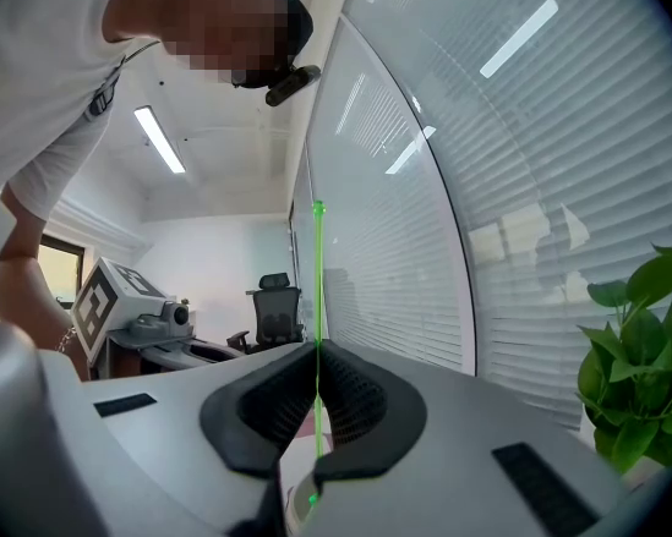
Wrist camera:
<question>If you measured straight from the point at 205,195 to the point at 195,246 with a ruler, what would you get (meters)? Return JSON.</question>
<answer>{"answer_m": 1.08}</answer>
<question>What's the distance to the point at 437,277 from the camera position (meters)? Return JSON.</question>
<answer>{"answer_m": 0.42}</answer>
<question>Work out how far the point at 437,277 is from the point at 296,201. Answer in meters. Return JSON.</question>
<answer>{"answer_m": 2.27}</answer>
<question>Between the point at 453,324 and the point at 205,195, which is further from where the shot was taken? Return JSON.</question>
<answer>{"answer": "point at 205,195"}</answer>
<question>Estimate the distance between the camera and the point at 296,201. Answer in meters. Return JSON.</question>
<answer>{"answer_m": 2.34}</answer>
